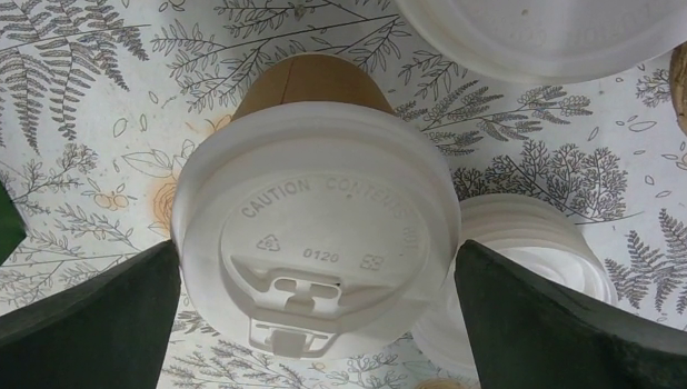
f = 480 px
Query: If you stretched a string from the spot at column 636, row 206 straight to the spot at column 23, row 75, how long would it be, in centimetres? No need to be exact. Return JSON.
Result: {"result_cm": 31}
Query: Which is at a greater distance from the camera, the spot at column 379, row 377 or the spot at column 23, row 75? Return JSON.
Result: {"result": "spot at column 379, row 377"}
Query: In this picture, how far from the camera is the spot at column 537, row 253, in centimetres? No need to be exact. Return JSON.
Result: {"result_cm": 22}
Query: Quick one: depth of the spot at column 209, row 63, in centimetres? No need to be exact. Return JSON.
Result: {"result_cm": 21}
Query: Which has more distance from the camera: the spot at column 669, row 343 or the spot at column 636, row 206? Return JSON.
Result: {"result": "spot at column 636, row 206"}
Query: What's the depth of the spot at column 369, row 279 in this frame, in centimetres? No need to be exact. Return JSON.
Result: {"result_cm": 14}
